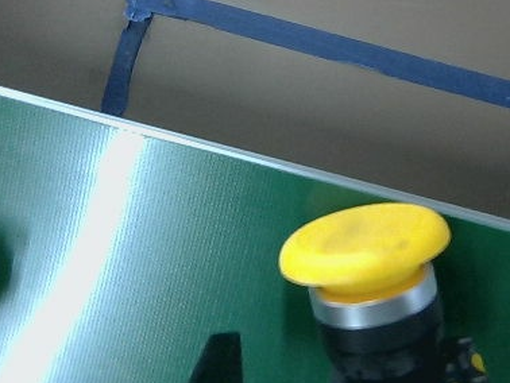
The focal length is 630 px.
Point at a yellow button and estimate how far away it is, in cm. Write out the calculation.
Location: (362, 251)
Opposite edges: (279, 267), (450, 237)
Size in pixels = sqrt((450 - 279)^2 + (267 - 237)^2) = 174 px
Real size: about 4.3 cm
Distance = focal length * real size / size in pixels = 630 * 4.3 / 174 = 15.6 cm
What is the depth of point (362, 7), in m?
0.238
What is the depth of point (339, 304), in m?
0.148
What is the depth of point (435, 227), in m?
0.155
